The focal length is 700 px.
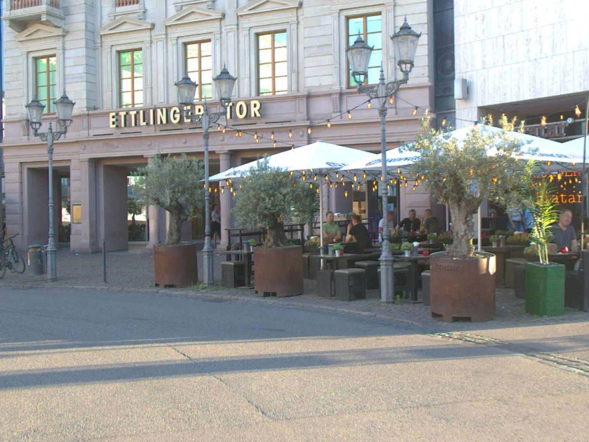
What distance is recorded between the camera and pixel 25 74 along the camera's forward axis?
1061 inches

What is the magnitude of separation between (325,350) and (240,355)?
0.94 meters

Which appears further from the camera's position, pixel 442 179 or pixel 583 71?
pixel 583 71

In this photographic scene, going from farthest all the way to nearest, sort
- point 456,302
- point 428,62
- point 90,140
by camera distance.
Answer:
1. point 90,140
2. point 428,62
3. point 456,302

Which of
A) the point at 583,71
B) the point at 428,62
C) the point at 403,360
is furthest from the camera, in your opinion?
the point at 428,62

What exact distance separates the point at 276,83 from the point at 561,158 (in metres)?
14.0

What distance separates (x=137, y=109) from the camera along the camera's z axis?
24.8 m

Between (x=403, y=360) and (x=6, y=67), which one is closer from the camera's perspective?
(x=403, y=360)

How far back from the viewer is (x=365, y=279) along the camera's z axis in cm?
1265

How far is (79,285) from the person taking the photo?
54.2ft

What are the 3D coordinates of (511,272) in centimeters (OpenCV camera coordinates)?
(417, 95, 1345)

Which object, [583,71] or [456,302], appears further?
[583,71]

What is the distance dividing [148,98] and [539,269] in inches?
717

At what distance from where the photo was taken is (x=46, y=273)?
1890 centimetres

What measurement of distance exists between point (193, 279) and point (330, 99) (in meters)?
8.73

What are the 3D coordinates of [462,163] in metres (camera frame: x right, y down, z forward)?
(2.39, -0.77, 9.90)

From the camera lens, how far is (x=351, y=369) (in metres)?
6.76

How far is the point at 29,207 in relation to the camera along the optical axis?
89.9 ft

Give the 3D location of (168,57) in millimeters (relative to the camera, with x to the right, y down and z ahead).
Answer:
(-4506, -5584, 25054)

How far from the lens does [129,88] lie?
26781mm

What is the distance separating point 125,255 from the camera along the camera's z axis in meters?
23.8

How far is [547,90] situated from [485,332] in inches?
455

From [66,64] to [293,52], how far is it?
9032mm
